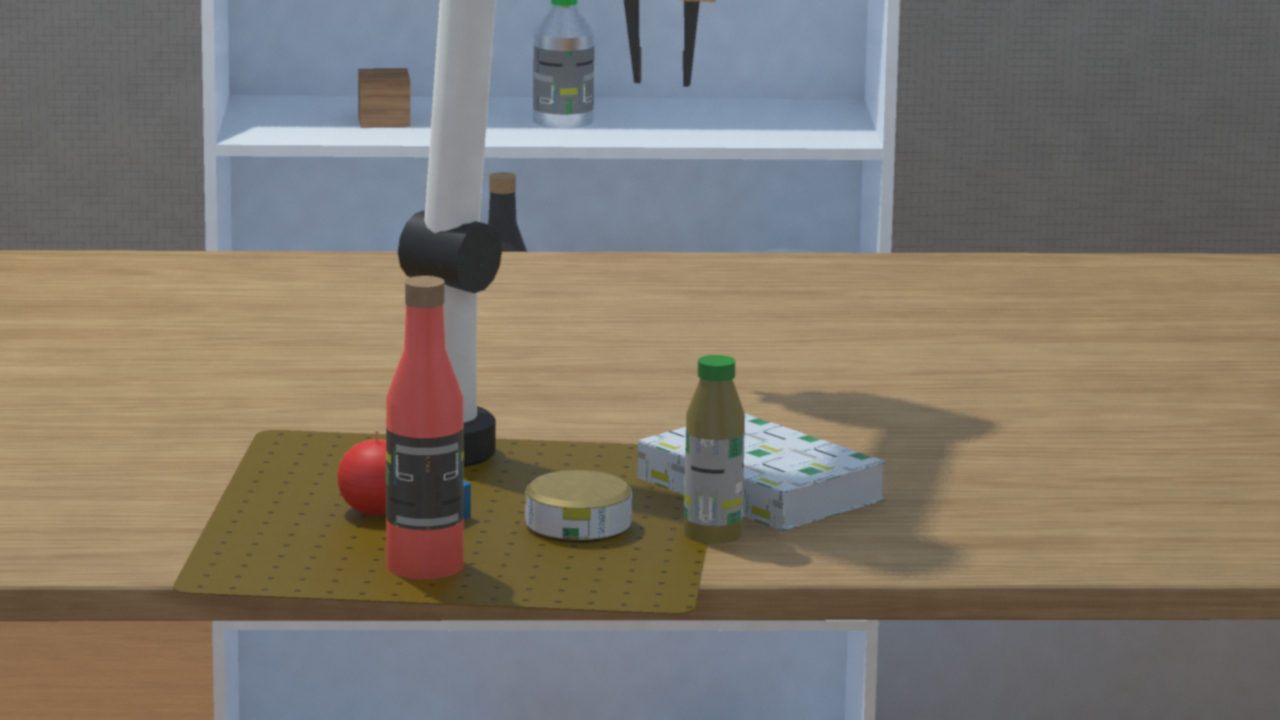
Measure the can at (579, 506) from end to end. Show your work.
True span ≈ 8.4 cm
Opposite edges: (526, 506), (631, 506)
Span in the image = 631 − 526 = 105 px
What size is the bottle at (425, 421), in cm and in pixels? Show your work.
True span ≈ 23.7 cm
Opposite edges: (425, 276), (425, 578)
Span in the image = 578 − 276 = 302 px
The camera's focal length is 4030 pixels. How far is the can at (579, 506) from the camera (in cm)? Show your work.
Distance from the camera = focal length × true span ÷ span in the image = 4030 × 8.4 ÷ 105 = 322.4 cm
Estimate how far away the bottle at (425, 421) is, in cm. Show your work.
Distance from the camera = focal length × true span ÷ span in the image = 4030 × 23.7 ÷ 302 = 316.3 cm
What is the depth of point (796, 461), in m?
3.303
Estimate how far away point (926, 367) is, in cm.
367.3
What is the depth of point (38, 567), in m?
3.137
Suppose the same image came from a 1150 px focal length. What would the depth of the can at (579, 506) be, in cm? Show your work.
Distance from the camera = focal length × true span ÷ span in the image = 1150 × 8.4 ÷ 105 = 92.0 cm
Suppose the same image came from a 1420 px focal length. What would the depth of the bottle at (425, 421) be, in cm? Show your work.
Distance from the camera = focal length × true span ÷ span in the image = 1420 × 23.7 ÷ 302 = 111.4 cm
